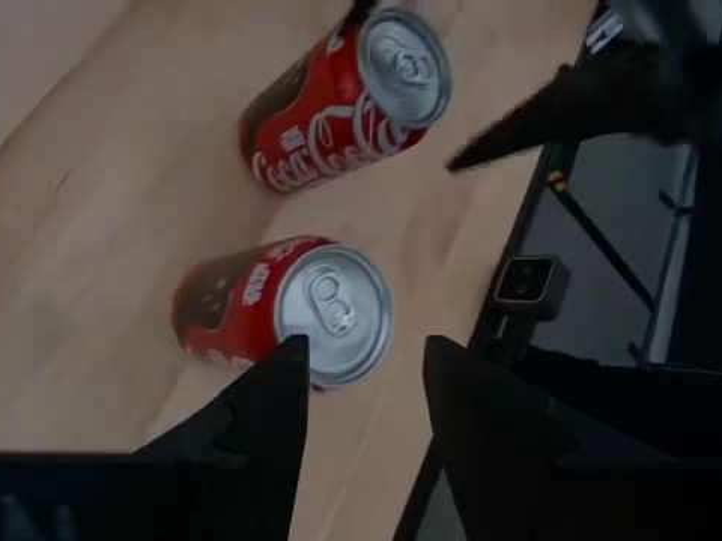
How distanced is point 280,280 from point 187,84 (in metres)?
0.171

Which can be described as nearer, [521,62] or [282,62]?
[282,62]

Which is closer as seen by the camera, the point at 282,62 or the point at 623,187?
the point at 282,62

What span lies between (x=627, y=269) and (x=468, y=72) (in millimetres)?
2076

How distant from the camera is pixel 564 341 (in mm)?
1900

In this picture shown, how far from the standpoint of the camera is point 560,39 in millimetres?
522

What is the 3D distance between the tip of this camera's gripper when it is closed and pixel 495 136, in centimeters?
13.3

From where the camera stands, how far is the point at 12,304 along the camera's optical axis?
223mm

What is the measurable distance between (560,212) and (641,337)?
746 mm

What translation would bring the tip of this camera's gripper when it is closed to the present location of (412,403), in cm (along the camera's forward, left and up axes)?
(25.9, -3.6, -8.0)

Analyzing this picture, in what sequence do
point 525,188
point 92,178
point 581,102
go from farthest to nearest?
point 525,188, point 92,178, point 581,102

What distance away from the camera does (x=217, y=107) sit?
293 mm

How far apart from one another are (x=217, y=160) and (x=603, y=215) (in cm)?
215.5

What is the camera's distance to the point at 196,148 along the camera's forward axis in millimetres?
284

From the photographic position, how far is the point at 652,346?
224.7 cm

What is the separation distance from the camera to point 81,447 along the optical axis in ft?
0.775

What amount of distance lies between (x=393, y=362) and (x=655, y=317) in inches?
91.50

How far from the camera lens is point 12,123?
0.749ft

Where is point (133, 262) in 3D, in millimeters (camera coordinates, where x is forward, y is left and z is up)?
(258, 125, 5)

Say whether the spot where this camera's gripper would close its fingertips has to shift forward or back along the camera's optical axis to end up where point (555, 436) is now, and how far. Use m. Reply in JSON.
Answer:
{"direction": "back", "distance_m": 0.046}

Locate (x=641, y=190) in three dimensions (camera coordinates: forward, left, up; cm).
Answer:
(233.6, -128.8, 37.1)

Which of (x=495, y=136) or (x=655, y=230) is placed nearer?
(x=495, y=136)

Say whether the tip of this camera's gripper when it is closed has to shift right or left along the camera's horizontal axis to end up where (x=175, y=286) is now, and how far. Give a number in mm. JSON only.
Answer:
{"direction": "left", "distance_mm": 108}

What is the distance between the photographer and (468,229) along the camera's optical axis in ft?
1.373

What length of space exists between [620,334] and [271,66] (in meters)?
2.186

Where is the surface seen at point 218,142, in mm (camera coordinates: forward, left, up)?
(292, 87, 79)

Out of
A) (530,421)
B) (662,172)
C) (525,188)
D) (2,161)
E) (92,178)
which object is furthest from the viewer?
(662,172)
